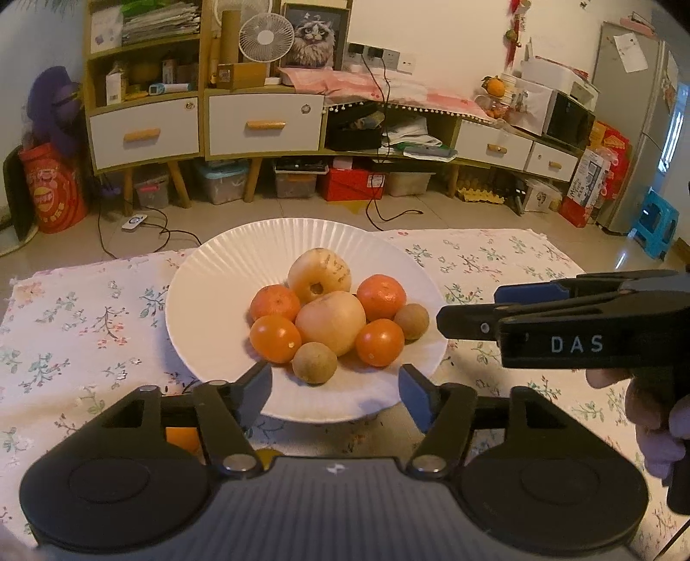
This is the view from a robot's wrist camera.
**Question:** how far is the white plate near (207, 302) from point (538, 143) in real life
Roughly is fine.
**Answer:** 63 in

**Question:** What distance is the white plate near (207, 302) from the camera at? Roughly is fine.
**Answer:** 9 in

**Question:** Which has the lower depth value, point (460, 258) or point (163, 77)?
**Answer:** Point (460, 258)

**Question:** Out of point (106, 110) and point (417, 43), which is closer in?
**Answer:** Point (106, 110)

